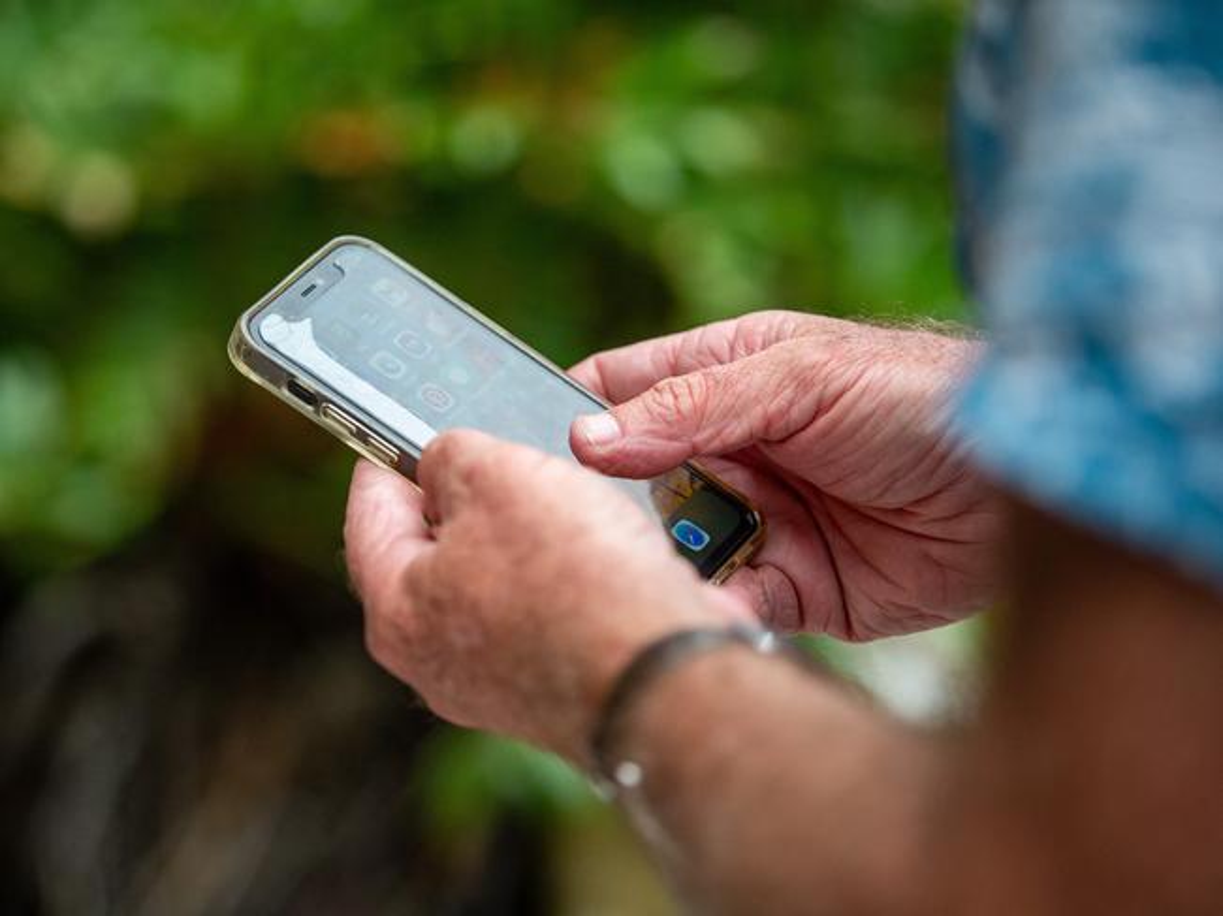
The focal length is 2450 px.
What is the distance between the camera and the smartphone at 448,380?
61.2 cm from the camera.
